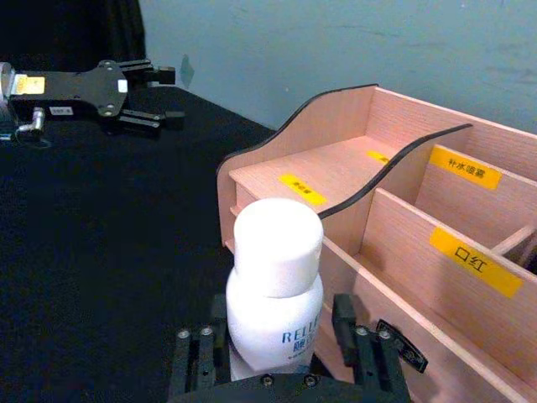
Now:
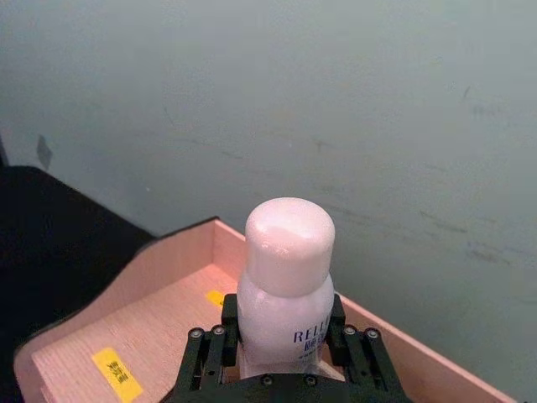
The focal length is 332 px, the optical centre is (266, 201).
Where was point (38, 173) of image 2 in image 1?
[181, 91]
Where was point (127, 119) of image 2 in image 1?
[273, 18]
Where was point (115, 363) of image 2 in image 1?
[298, 183]
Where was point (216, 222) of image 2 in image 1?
[376, 88]
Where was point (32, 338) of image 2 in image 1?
[231, 158]
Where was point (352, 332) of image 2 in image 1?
on the gripper
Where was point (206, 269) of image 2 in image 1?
[361, 138]
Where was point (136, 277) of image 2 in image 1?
[306, 126]
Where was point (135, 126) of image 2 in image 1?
[281, 23]
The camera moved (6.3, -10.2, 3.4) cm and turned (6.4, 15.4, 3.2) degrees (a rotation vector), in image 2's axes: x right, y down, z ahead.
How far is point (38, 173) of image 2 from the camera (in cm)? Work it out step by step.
In image 1: (181, 91)
Lens distortion: small
With the camera's turn undone = (181, 91) rotated by (-6.4, -15.4, -3.2) degrees = (75, 129)
Parallax in y = 129 - 173 = -44 px
Pixels from centre = 129 - 201 = -72 px
Depth = (focal length * move down - pixels from centre * move ahead) / parallax = (332 * (-10.2) - (-72) * 3.4) / (-44) = (-3386.4 - (-244.8)) / (-44) = -3141.6 / (-44) = 71.4 cm
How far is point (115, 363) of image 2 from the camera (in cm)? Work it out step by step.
In image 1: (298, 183)
Lens distortion: small
With the camera's turn undone = (298, 183) rotated by (-6.4, -15.4, -3.2) degrees = (208, 221)
Parallax in y = 221 - 363 = -142 px
Pixels from centre = 221 - 201 = 20 px
Depth = (focal length * move down - pixels from centre * move ahead) / parallax = (332 * (-10.2) - 20 * 3.4) / (-142) = (-3386.4 - 68) / (-142) = -3454.4 / (-142) = 24.3 cm
